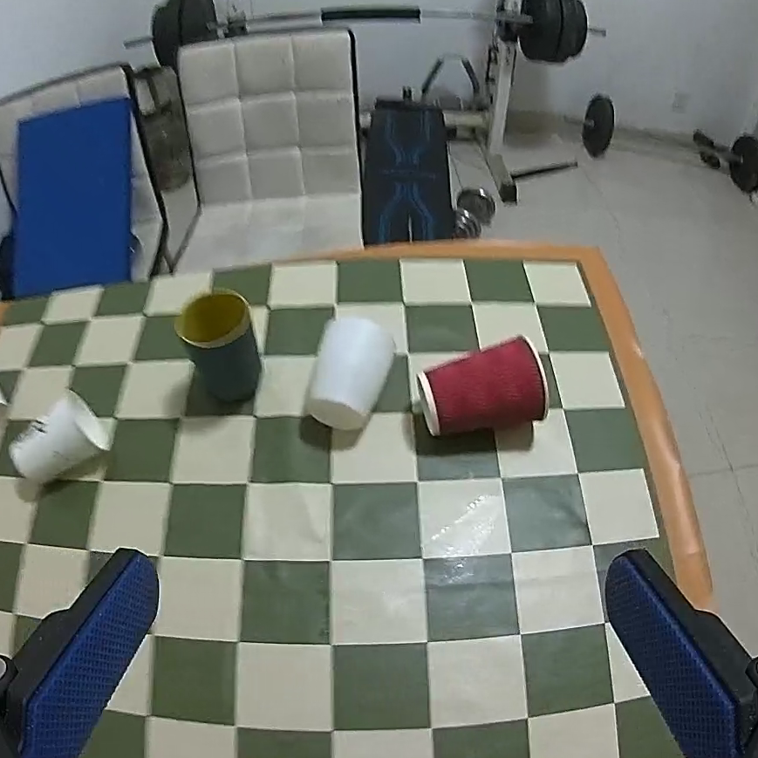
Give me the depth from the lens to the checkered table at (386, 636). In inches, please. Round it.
That's 16 in.

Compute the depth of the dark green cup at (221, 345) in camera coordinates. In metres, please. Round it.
It's roughly 0.46 m from the lens.

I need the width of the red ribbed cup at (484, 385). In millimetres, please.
75 mm wide.

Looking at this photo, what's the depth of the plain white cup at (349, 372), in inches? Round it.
Around 19 in.

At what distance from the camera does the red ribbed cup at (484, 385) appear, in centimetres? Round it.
That's 47 cm.

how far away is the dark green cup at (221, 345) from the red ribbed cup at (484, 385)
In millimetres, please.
Close to 237 mm.

